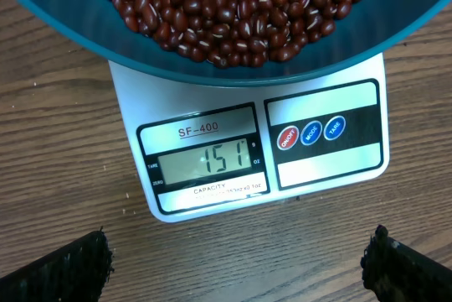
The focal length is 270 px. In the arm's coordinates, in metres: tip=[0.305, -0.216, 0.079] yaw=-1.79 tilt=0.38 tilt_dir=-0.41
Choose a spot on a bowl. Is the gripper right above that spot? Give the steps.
Bowl: at (381, 21)
Spot straight below the gripper: (233, 197)
Error right in the image ≈ 0.047 m
Error up in the image ≈ 0.078 m
Image right, in the arm's axes = (cos(yaw), sin(yaw)) = (cos(-1.79), sin(-1.79)) = (-0.217, -0.976)
Image up, in the arm's axes = (-sin(yaw), cos(yaw)) = (0.976, -0.217)
Move = error right × image right + error up × image up = 0.047 × (-0.217, -0.976) + 0.078 × (0.976, -0.217) = (0.066, -0.063) m
New position = tip + move = (0.305, -0.216) + (0.066, -0.063) = (0.371, -0.279) m
Length of the move = √(0.066² + (-0.063)²) = 0.091 m
Lined up (within 0.02 m)? 0.091 ≥ 0.02, so no
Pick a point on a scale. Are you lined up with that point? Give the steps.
Scale: at (238, 148)
Spot straight below the gripper: (233, 197)
Error right in the image ≈ 0.002 m
Error up in the image ≈ 0.030 m
Image right, in the arm's axes = (cos(yaw), sin(yaw)) = (cos(-1.79), sin(-1.79)) = (-0.217, -0.976)
Image up, in the arm's axes = (-sin(yaw), cos(yaw)) = (0.976, -0.217)
Move = error right × image right + error up × image up = 0.002 × (-0.217, -0.976) + 0.030 × (0.976, -0.217) = (0.029, -0.008) m
New position = tip + move = (0.305, -0.216) + (0.029, -0.008) = (0.334, -0.224) m
Length of the move = √(0.029² + (-0.008)²) = 0.030 m
Lined up (within 0.02 m)? 0.030 ≥ 0.02, so no
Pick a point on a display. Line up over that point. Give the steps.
Display: at (218, 158)
Spot straight below the gripper: (233, 197)
Error right in the image ≈ -0.009 m
Error up in the image ≈ 0.024 m
Image right, in the arm's axes = (cos(yaw), sin(yaw)) = (cos(-1.79), sin(-1.79)) = (-0.217, -0.976)
Image up, in the arm's axes = (-sin(yaw), cos(yaw)) = (0.976, -0.217)
Move = error right × image right + error up × image up = -0.009 × (-0.217, -0.976) + 0.024 × (0.976, -0.217) = (0.025, 0.004) m
New position = tip + move = (0.305, -0.216) + (0.025, 0.004) = (0.330, -0.212) m
Length of the move = √(0.025² + 0.004²) = 0.025 m
Lined up to begin with (within 0.02 m)? 0.025 ≥ 0.02, so no
